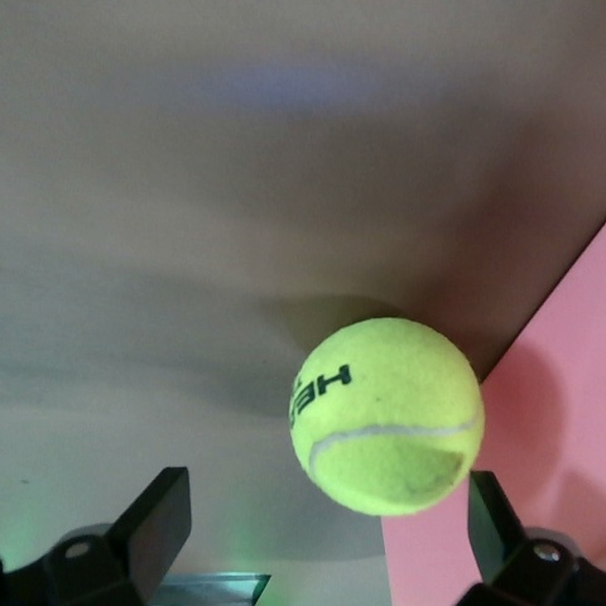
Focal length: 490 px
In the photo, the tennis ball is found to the right of the gripper.
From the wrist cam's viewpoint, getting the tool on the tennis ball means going up.
